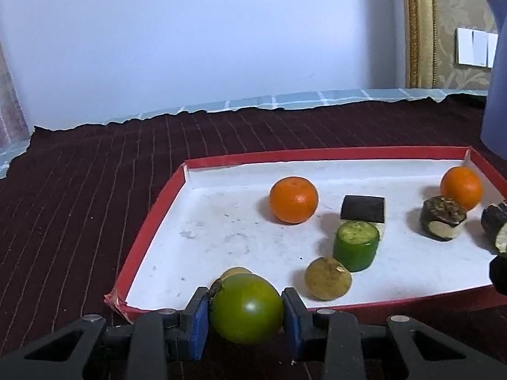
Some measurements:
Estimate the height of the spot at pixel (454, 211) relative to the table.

2.7 centimeters

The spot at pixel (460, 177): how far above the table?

3.5 centimeters

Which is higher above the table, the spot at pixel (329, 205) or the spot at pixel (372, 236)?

the spot at pixel (372, 236)

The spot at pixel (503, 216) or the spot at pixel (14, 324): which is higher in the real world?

the spot at pixel (503, 216)

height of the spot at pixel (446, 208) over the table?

2.7 centimeters

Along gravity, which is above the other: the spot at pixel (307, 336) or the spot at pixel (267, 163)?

the spot at pixel (307, 336)

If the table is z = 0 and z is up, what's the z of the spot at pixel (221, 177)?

1.6 centimeters

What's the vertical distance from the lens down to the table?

18.1 centimeters

